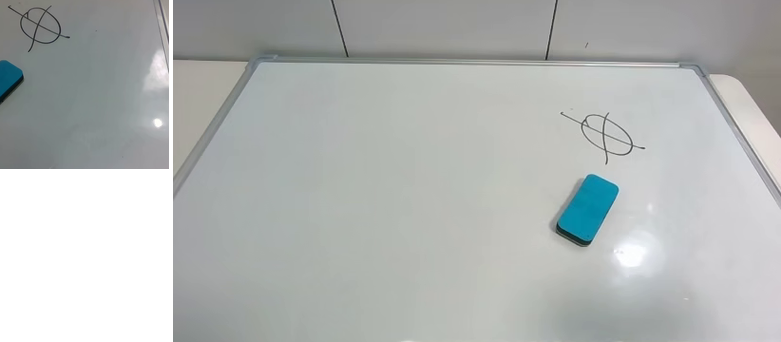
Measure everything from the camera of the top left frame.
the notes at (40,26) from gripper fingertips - 16 inches
